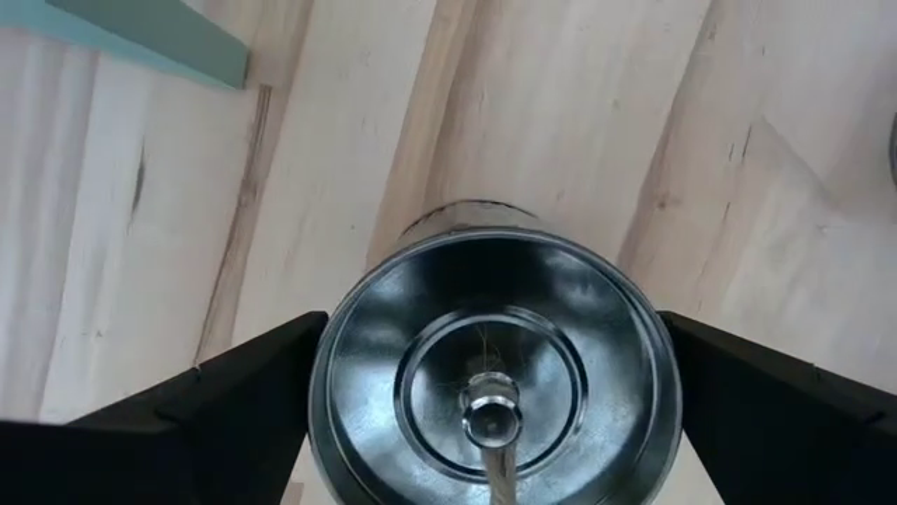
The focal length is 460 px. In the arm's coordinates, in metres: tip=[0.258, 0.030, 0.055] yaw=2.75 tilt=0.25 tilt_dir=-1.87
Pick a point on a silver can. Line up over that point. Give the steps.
Silver can: at (491, 299)
Going straight down, the gripper lands at: (494, 335)
Error right in the picture ≈ -0.002 m
Error up in the picture ≈ 0.012 m
Picture right, in the arm's axes = (cos(yaw), sin(yaw)) = (cos(2.75), sin(2.75)) = (-0.924, 0.382)
Picture up, in the arm's axes = (-sin(yaw), cos(yaw)) = (-0.382, -0.924)
Move = error right × picture right + error up × picture up = -0.002 × (-0.924, 0.382) + 0.012 × (-0.382, -0.924) = (-0.003, -0.012) m
Goal = tip + move = (0.258, 0.030) + (-0.003, -0.012) = (0.255, 0.018) m
Distance to move = √((-0.003)² + (-0.012)²) = 0.012 m
Lined up to begin with (within 0.02 m)? 0.012 < 0.02, so yes
